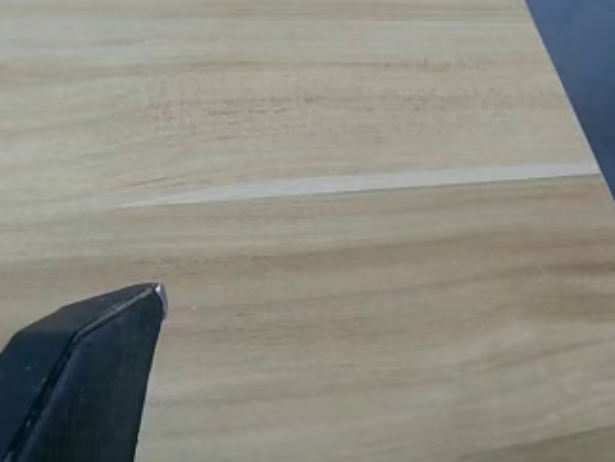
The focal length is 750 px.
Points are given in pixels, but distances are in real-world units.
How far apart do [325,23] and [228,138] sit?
57 millimetres

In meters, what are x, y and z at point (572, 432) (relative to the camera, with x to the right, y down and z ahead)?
(0.065, 0.049, 0.178)

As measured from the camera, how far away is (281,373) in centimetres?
17.6

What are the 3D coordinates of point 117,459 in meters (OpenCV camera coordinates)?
(-0.022, 0.026, 0.088)

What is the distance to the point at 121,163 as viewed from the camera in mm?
202

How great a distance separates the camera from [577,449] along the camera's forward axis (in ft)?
0.577

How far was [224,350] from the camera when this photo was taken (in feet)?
0.584

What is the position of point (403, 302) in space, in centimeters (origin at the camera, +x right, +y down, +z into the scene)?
(2.5, 1.8, 19.1)

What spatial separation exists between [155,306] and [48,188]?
0.334 ft

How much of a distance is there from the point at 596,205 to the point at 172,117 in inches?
5.03

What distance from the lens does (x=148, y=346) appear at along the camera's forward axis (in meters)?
0.102

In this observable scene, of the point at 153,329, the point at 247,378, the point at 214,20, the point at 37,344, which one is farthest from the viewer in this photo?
the point at 214,20

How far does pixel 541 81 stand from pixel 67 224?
157 millimetres

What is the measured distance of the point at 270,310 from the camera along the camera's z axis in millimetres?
185

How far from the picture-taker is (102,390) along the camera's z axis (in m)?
0.083

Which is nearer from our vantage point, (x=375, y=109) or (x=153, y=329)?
(x=153, y=329)

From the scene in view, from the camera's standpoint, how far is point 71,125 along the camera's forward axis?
0.205 m

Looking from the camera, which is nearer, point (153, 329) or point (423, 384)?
point (153, 329)

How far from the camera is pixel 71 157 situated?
0.200 metres

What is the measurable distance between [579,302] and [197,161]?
111 mm

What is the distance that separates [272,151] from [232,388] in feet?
0.232

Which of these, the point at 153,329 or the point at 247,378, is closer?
the point at 153,329

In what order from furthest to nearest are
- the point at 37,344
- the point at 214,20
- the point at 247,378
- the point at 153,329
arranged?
the point at 214,20 → the point at 247,378 → the point at 153,329 → the point at 37,344
